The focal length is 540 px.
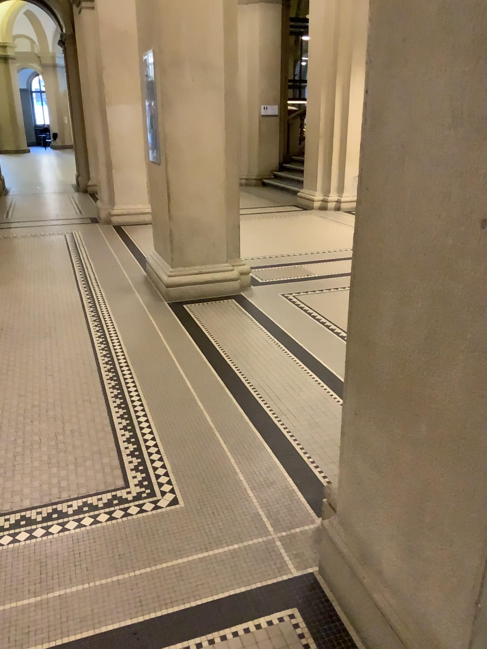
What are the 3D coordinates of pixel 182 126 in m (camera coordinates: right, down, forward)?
(-0.51, -1.61, 4.54)

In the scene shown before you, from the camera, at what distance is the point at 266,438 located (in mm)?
2775

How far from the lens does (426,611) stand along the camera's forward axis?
1.39 m

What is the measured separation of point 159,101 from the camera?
4.45m

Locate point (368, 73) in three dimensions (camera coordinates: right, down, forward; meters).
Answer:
(0.31, -0.61, 1.34)

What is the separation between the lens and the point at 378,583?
1597 mm

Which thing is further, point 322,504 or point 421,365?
point 322,504

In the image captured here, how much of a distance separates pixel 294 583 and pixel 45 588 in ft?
2.87

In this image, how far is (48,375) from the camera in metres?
3.45

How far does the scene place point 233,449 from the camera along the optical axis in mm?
2691

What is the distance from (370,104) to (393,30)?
0.54ft

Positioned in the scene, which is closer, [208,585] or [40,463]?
[208,585]

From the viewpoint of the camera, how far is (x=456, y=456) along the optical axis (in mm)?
1197

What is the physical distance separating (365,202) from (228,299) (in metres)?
3.39

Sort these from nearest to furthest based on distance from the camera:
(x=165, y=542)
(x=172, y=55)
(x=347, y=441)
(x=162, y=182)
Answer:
1. (x=347, y=441)
2. (x=165, y=542)
3. (x=172, y=55)
4. (x=162, y=182)

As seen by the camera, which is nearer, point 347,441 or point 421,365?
point 421,365

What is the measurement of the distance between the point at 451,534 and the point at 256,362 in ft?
7.96

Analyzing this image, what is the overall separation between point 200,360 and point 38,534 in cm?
173

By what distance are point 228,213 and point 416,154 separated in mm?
3844

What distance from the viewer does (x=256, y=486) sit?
2.41 metres

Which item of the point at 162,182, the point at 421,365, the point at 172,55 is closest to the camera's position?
the point at 421,365

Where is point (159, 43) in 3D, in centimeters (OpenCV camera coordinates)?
(-66, -220, 430)

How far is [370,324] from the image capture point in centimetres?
150
